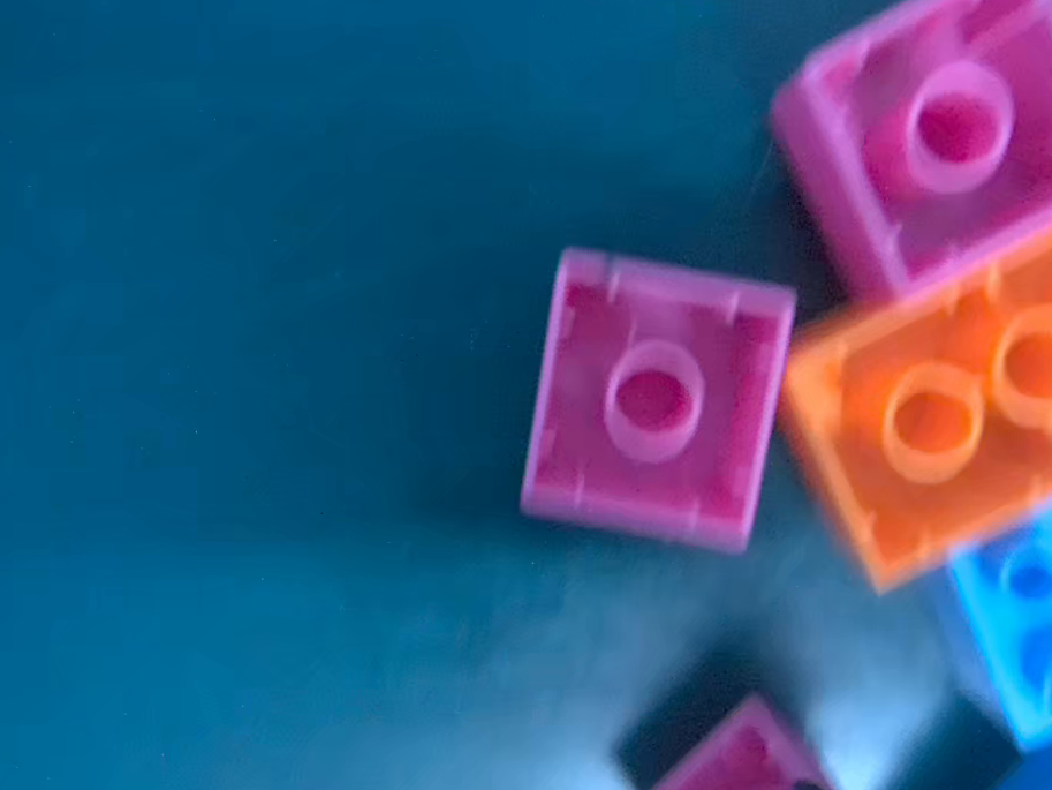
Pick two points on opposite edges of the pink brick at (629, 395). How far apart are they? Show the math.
Actual size ≈ 3.3 cm
Opposite edges: (541, 379), (772, 422)
Apparent size = √((772 − 541)² + (422 − 379)²) = 235 px
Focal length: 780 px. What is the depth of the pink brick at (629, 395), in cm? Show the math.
Depth = focal length × actual size / apparent size = 780 × 3.3 / 235 = 11.0 cm
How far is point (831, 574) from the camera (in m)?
0.131
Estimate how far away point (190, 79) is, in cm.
12.6
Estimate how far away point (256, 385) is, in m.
0.131
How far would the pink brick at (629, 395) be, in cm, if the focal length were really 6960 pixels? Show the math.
Depth = focal length × actual size / apparent size = 6960 × 3.3 / 235 = 97.7 cm
